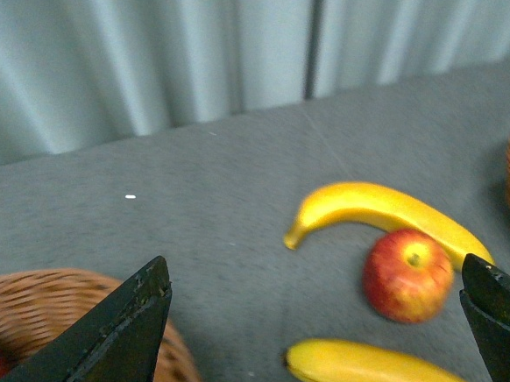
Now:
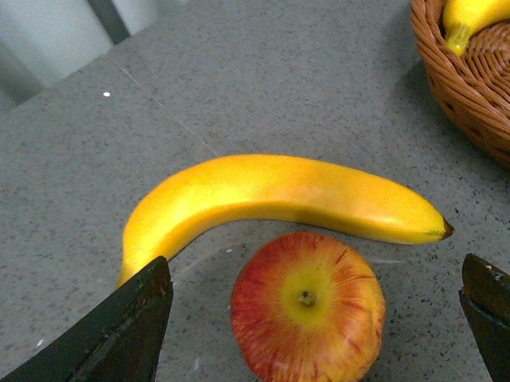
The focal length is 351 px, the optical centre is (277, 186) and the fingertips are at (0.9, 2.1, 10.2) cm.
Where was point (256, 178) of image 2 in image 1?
[390, 201]
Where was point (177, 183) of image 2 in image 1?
[342, 187]
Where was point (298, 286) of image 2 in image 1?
[413, 251]
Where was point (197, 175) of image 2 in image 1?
[356, 187]
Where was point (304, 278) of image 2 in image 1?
[417, 248]
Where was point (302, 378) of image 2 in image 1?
[408, 289]
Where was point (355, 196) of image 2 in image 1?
[444, 230]
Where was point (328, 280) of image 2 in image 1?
[429, 253]
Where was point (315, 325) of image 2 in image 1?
[418, 269]
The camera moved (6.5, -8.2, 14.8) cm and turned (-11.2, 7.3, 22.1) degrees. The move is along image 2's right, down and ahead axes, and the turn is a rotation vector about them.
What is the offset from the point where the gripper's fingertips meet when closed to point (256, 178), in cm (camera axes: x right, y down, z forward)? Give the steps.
Match in image 1: (390, 201)
Lens distortion: small
With the camera's turn undone = (390, 201) rotated by (11.2, -7.3, -22.1) degrees = (329, 99)
Parallax in y = 99 - 178 = -79 px
Pixels from centre = 99 - 186 = -87 px
Depth = (focal length * move down - pixels from centre * move ahead) / parallax = (351 * (-8.2) - (-87) * 14.8) / (-79) = (-2878.2 - (-1287.6)) / (-79) = -1590.6 / (-79) = 20.1 cm
Right of the camera = (x - centre x) * depth / focal length = (256 - 277) * 20.1 / 351 = -1.2 cm
Down from the camera = (y - centre y) * depth / focal length = (178 - 186) * 20.1 / 351 = -0.5 cm
Offset = (right, down, depth) - fingertips = (-1.2, -0.5, 20.1) - (0.9, 2.1, 10.2) = (-2.1, -2.6, 9.9) cm
Would the fingertips close on that exact spot? no
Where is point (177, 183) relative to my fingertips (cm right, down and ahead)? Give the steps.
Match in image 1: (342, 187)
Lens distortion: small
With the camera's turn undone = (342, 187) rotated by (11.2, -7.3, -22.1) degrees = (281, 103)
Parallax in x = 281 - 177 = 104 px
Pixels from centre = 281 - 277 = 4 px
Depth = (focal length * move right - pixels from centre * move ahead) / parallax = (351 * 6.5 - 4 * 14.8) / 104 = (2281.5 - 59.2) / 104 = 2222.3 / 104 = 21.4 cm
Right of the camera = (x - centre x) * depth / focal length = (177 - 277) * 21.4 / 351 = -6.1 cm
Down from the camera = (y - centre y) * depth / focal length = (183 - 186) * 21.4 / 351 = -0.2 cm
Offset = (right, down, depth) - fingertips = (-6.1, -0.2, 21.4) - (0.9, 2.1, 10.2) = (-7.0, -2.3, 11.2) cm
Would the fingertips close on that exact spot? no
